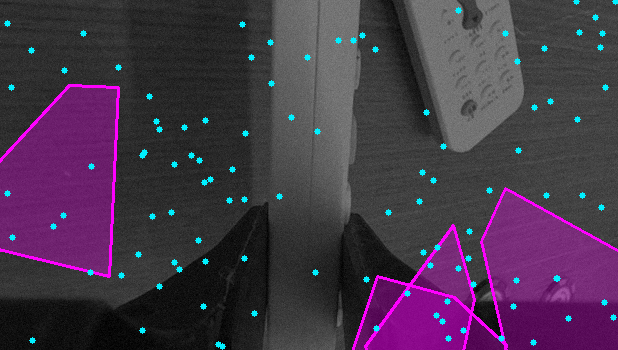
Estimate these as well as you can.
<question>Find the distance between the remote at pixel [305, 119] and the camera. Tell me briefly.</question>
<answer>Somewhere near 11.4 cm.</answer>
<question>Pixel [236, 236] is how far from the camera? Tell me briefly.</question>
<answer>Approximately 11.9 cm.</answer>
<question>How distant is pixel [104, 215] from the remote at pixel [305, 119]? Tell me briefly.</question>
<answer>~8.5 cm</answer>
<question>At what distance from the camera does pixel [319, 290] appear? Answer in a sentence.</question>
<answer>It's about 12.8 cm away.</answer>
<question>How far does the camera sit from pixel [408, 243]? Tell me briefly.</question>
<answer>24.4 cm, roughly.</answer>
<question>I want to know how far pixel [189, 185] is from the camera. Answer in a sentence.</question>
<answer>It's about 17.4 cm away.</answer>
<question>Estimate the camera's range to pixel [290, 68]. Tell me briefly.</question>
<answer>Depth: 11.0 cm.</answer>
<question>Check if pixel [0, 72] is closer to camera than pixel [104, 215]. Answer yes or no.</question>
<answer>Yes.</answer>
